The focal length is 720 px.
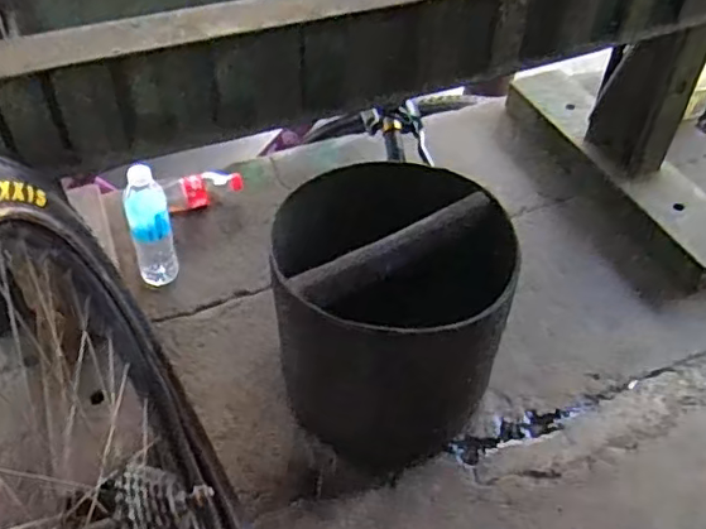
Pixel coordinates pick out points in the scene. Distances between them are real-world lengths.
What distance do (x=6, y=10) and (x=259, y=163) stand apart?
612mm

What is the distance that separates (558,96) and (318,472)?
3.016 feet

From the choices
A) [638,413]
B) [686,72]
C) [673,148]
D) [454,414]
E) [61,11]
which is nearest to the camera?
[61,11]

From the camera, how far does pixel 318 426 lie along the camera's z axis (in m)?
1.005

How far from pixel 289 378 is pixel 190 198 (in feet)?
1.421

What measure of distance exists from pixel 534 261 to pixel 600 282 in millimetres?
114

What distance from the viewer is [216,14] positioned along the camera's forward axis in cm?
72.4

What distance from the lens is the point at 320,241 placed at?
0.900 m

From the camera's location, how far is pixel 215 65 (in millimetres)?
780

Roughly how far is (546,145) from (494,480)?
28.70 inches

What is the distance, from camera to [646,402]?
104.4 centimetres

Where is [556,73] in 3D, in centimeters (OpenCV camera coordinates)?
(44.7, -41.9, 158.1)

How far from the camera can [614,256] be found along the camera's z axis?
122.6cm

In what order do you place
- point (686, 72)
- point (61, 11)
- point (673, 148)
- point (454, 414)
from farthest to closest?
point (673, 148) → point (686, 72) → point (454, 414) → point (61, 11)

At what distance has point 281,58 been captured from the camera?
77.7 cm

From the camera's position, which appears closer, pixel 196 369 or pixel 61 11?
pixel 61 11

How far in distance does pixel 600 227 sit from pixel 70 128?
88.7 cm

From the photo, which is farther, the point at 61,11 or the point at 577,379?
the point at 577,379

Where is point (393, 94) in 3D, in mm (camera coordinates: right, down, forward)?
(47, -199, 840)

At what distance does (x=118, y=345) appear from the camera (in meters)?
0.807

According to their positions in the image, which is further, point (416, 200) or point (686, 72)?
point (686, 72)

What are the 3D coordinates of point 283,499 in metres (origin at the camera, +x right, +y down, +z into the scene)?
(-0.091, 0.308, 0.939)

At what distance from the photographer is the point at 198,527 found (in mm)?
850
